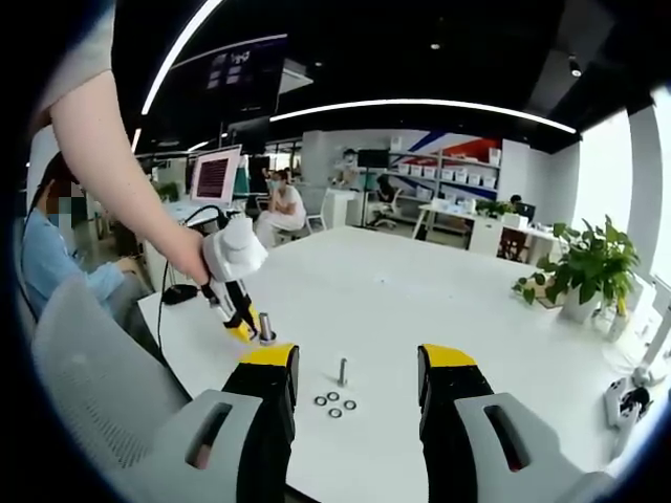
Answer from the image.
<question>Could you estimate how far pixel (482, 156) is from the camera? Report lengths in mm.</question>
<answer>3997 mm</answer>
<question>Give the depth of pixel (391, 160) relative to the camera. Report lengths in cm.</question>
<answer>504.7 cm</answer>
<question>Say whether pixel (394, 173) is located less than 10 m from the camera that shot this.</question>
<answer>yes</answer>
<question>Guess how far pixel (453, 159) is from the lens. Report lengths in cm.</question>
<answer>430.5 cm</answer>
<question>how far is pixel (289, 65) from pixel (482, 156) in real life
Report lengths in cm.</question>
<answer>420.9 cm</answer>
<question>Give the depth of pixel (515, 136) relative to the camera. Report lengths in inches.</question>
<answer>137.5 in</answer>
